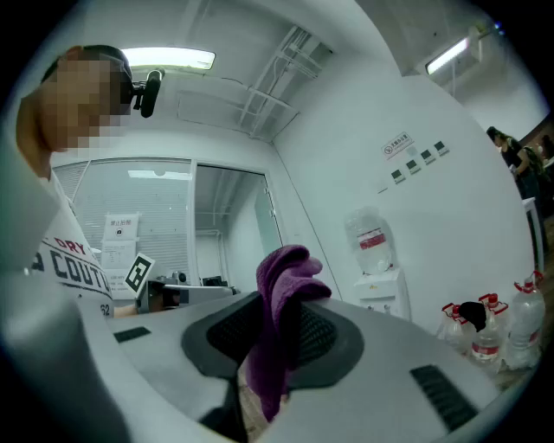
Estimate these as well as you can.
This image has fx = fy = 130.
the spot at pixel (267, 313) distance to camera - 4 inches
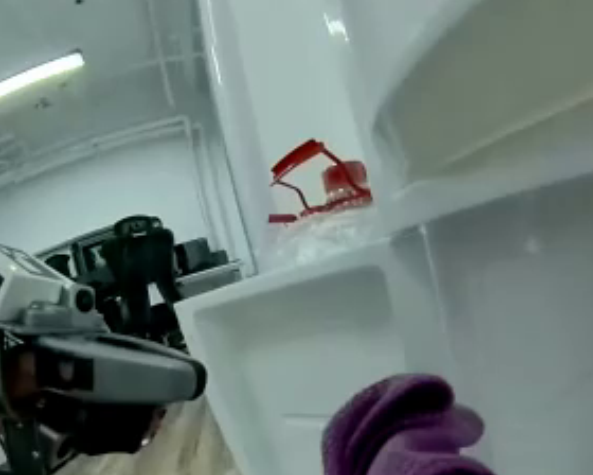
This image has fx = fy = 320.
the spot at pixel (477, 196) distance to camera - 5 inches
